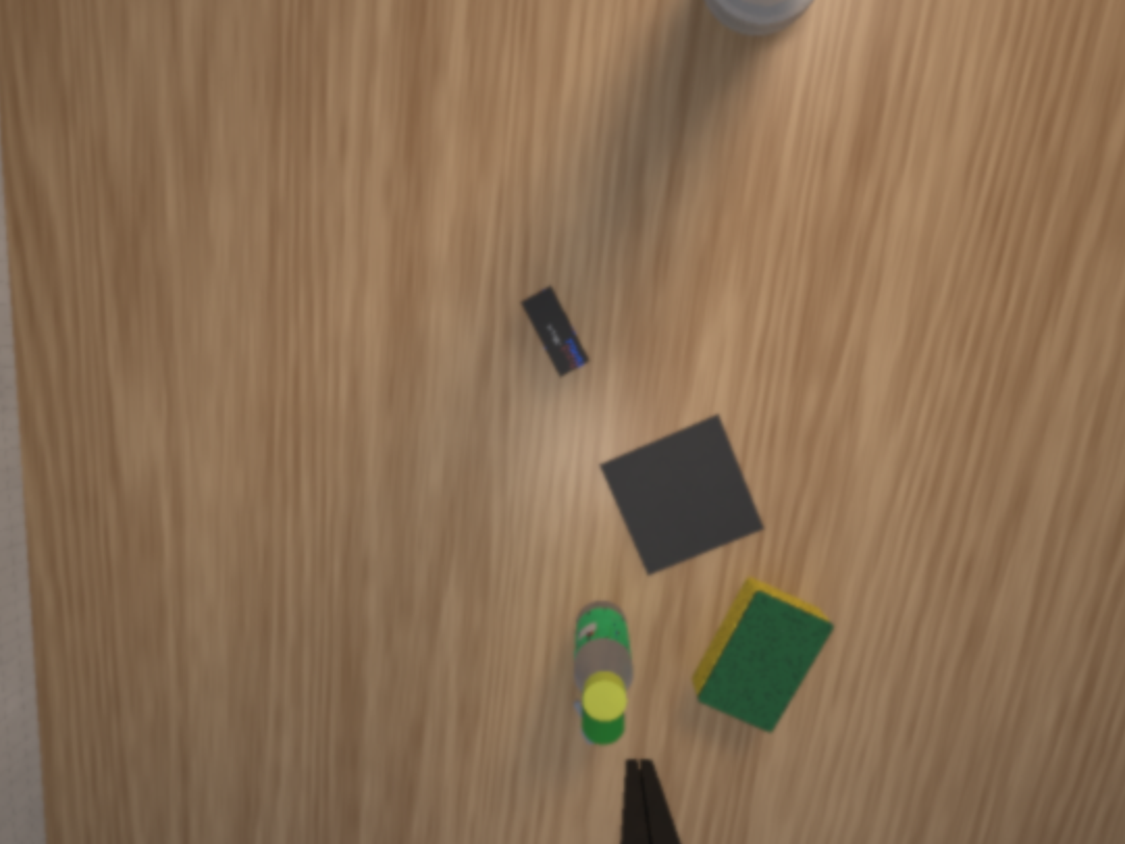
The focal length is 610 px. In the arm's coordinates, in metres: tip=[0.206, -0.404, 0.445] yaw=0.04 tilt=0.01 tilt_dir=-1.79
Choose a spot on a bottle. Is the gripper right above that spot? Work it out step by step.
Bottle: at (602, 660)
Spot straight below the gripper: (601, 458)
Gap right in the picture ≈ -0.003 m
Gap up in the picture ≈ -0.131 m
Picture right, in the arm's axes = (cos(yaw), sin(yaw)) = (cos(0.04), sin(0.04)) = (0.999, 0.040)
Picture up, in the arm's axes = (-sin(yaw), cos(yaw)) = (-0.040, 0.999)
Move = gap right × picture right + gap up × picture up = -0.003 × (0.999, 0.040) + (-0.131) × (-0.040, 0.999) = (0.002, -0.131) m
Goal = tip + move = (0.206, -0.404) + (0.002, -0.131) = (0.208, -0.535) m
Length of the move = √(0.002² + (-0.131)²) = 0.131 m
Lined up (within 0.02 m)? 0.131 ≥ 0.02, so no
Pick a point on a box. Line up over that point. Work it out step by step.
Box: at (556, 331)
Spot straight below the gripper: (601, 458)
Gap right in the picture ≈ -0.034 m
Gap up in the picture ≈ 0.102 m
Picture right, in the arm's axes = (cos(yaw), sin(yaw)) = (cos(0.04), sin(0.04)) = (0.999, 0.040)
Picture up, in the arm's axes = (-sin(yaw), cos(yaw)) = (-0.040, 0.999)
Move = gap right × picture right + gap up × picture up = -0.034 × (0.999, 0.040) + 0.102 × (-0.040, 0.999) = (-0.038, 0.101) m
Goal = tip + move = (0.206, -0.404) + (-0.038, 0.101) = (0.168, -0.303) m
Length of the move = √((-0.038)² + 0.101²) = 0.108 m
Already lined up (within 0.02 m)? 0.108 ≥ 0.02, so no
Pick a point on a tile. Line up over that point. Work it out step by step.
Tile: at (683, 495)
Spot straight below the gripper: (601, 458)
Gap right in the picture ≈ 0.068 m
Gap up in the picture ≈ -0.033 m
Picture right, in the arm's axes = (cos(yaw), sin(yaw)) = (cos(0.04), sin(0.04)) = (0.999, 0.040)
Picture up, in the arm's axes = (-sin(yaw), cos(yaw)) = (-0.040, 0.999)
Move = gap right × picture right + gap up × picture up = 0.068 × (0.999, 0.040) + (-0.033) × (-0.040, 0.999) = (0.069, -0.030) m
Goal = tip + move = (0.206, -0.404) + (0.069, -0.030) = (0.275, -0.434) m
Length of the move = √(0.069² + (-0.030)²) = 0.075 m
Already lined up (within 0.02 m)? 0.075 ≥ 0.02, so no
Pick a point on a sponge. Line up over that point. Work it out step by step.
Sponge: at (760, 655)
Spot straight below the gripper: (601, 458)
Gap right in the picture ≈ 0.127 m
Gap up in the picture ≈ -0.160 m
Picture right, in the arm's axes = (cos(yaw), sin(yaw)) = (cos(0.04), sin(0.04)) = (0.999, 0.040)
Picture up, in the arm's axes = (-sin(yaw), cos(yaw)) = (-0.040, 0.999)
Move = gap right × picture right + gap up × picture up = 0.127 × (0.999, 0.040) + (-0.160) × (-0.040, 0.999) = (0.133, -0.155) m
Goal = tip + move = (0.206, -0.404) + (0.133, -0.155) = (0.339, -0.559) m
Length of the move = √(0.133² + (-0.155)²) = 0.204 m
Already lined up (within 0.02 m)? 0.204 ≥ 0.02, so no
